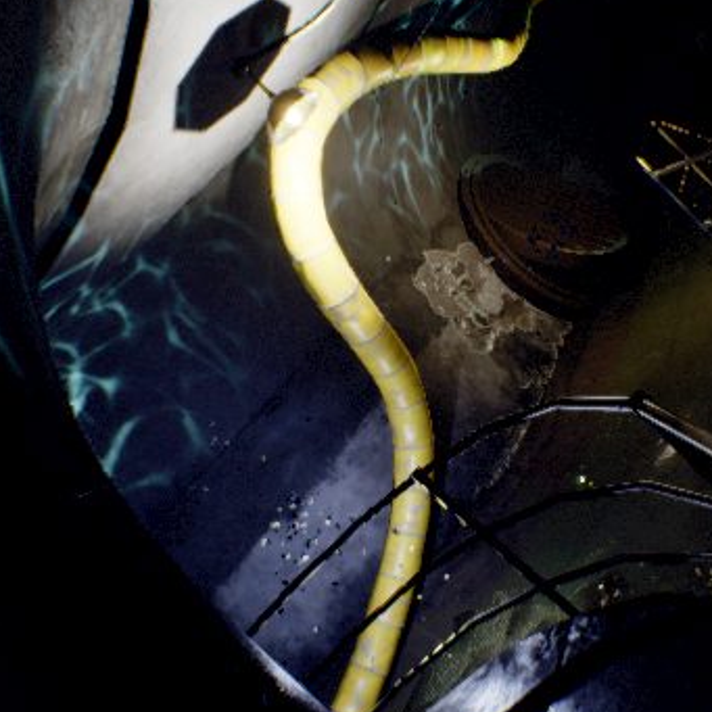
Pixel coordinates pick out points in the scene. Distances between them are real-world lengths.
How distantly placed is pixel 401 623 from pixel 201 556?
2.24 metres

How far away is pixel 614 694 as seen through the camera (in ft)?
9.62

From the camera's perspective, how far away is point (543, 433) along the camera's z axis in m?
7.94

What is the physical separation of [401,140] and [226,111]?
4155 mm

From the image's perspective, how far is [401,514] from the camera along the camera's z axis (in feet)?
22.6

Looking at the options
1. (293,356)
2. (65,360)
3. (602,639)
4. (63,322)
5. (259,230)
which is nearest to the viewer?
(602,639)

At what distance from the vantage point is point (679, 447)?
1.89m

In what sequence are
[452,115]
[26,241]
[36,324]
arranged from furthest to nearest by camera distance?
[452,115], [26,241], [36,324]

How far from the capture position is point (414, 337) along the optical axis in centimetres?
787

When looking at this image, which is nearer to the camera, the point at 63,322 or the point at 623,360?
the point at 63,322

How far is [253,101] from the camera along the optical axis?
519 cm

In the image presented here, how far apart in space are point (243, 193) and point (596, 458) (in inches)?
179

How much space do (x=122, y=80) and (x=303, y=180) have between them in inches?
73.4

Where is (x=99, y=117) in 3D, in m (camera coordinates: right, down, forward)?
(-1.39, -1.30, 3.89)

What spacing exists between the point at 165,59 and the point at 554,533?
5375mm

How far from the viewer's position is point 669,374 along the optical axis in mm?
7499

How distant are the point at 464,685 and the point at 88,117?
3974mm

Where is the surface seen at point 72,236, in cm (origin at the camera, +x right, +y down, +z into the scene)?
(-178, -74, 451)

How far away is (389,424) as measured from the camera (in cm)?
747

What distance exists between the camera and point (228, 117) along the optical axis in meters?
5.05

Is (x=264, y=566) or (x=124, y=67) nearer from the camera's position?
(x=124, y=67)

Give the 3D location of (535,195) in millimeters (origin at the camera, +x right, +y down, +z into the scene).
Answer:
(2936, -2558, 10571)

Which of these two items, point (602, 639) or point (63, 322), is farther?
point (63, 322)
